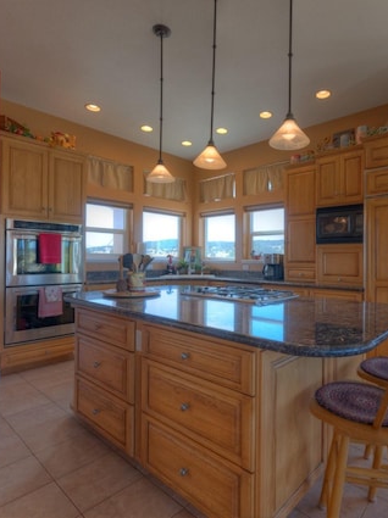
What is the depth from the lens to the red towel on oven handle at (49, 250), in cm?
331.1
